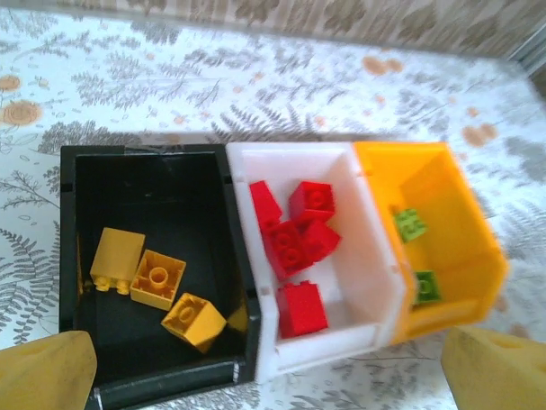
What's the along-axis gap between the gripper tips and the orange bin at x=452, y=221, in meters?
Roughly 0.252m
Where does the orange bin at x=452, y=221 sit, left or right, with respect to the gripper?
Right
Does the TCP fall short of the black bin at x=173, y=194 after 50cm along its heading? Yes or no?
No
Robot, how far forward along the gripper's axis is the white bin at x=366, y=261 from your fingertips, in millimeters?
Roughly 186mm
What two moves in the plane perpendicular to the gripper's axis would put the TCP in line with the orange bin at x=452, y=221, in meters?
0.194m right, 0.089m down
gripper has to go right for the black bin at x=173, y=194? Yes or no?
No
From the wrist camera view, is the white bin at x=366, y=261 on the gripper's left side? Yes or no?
No
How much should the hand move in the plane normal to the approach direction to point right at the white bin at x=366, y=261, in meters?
0.088m right, 0.095m down
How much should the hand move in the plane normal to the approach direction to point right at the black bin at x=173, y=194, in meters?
0.084m left, 0.050m down
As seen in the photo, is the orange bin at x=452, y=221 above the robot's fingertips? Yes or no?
Yes
